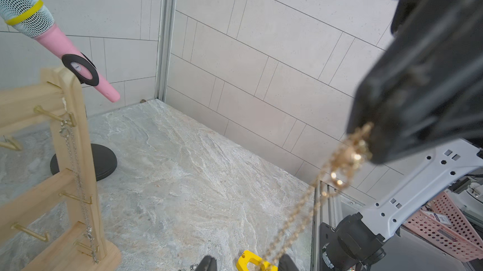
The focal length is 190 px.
Which way and how far, horizontally and vertically, to line the fingers up with the pink microphone near column 27, row 12? In millimetres, please.
Move 281 millimetres to the left and 132 millimetres up to align with the pink microphone near column 27, row 12.
In which direction and by how much should the end effector translate sideways to align with the gold hook near column 38, row 109? In millimetres, please.
Maybe 156 millimetres to the left.
how far do the fingers have to go forward to get to the pink microphone near column 27, row 12
In millimetres, please.
228 millimetres or so.
Ignoring left-right and up-down, how far ahead of the fingers along the tool axis is the gold hook near column 38, row 109? In millimetres, please.
76 millimetres more.
